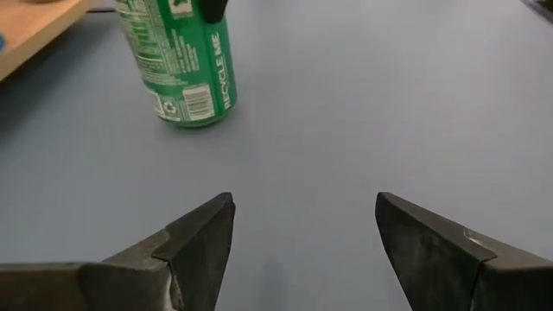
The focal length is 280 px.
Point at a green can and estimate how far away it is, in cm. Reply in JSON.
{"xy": [175, 31], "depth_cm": 16.5}
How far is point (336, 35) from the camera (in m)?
0.340
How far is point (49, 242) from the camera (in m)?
0.155
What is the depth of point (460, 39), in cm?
32.6
